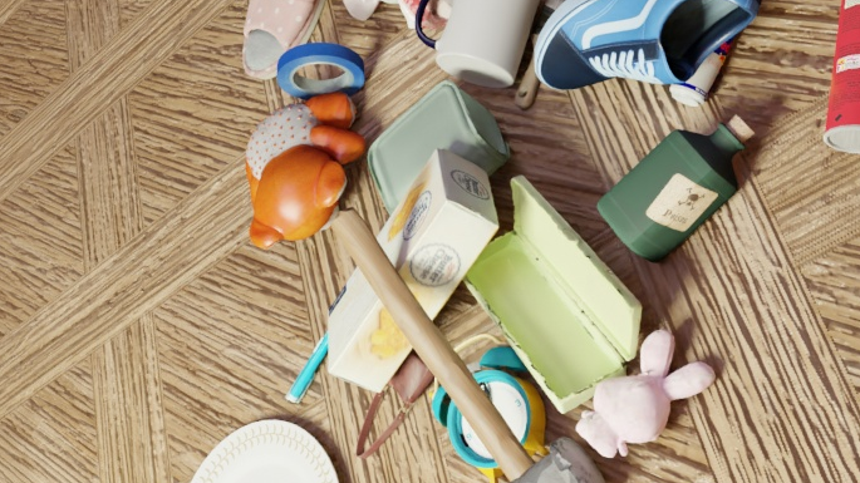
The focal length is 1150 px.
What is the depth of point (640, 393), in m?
0.882
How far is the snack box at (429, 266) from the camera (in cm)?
104.7
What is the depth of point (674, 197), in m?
0.900
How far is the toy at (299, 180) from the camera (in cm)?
122.7
